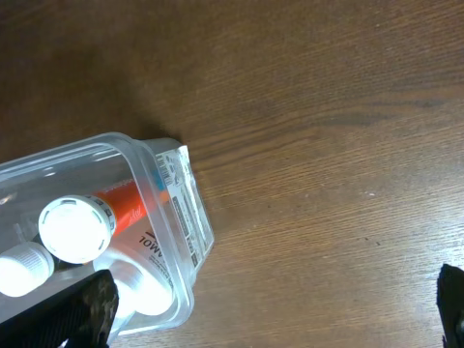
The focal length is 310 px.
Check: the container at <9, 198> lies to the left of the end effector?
Yes.

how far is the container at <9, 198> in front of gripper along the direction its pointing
Approx. 0.207 meters.

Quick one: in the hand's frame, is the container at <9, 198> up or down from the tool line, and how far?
Down 0.086 meters.

